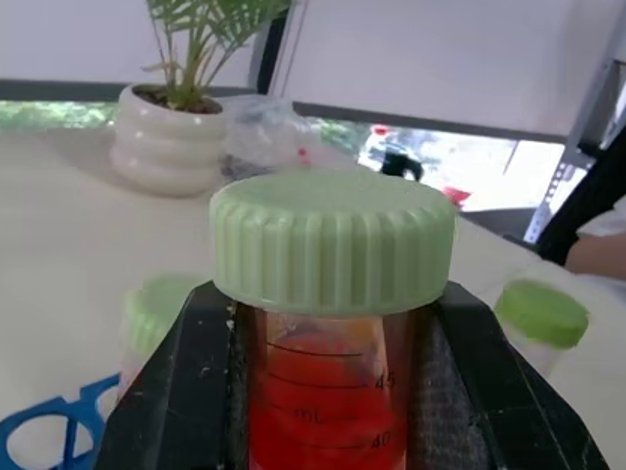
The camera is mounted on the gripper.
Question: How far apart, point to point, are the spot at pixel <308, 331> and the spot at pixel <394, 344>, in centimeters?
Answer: Roughly 1.3 cm

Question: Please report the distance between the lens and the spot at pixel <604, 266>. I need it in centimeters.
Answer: Roughly 100.3 cm

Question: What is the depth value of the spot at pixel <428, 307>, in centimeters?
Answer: Roughly 8.2 cm

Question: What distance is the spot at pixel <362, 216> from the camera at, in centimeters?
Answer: Roughly 7.2 cm

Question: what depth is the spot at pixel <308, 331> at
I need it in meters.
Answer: Roughly 0.078 m

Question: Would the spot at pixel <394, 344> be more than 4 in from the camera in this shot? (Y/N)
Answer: N

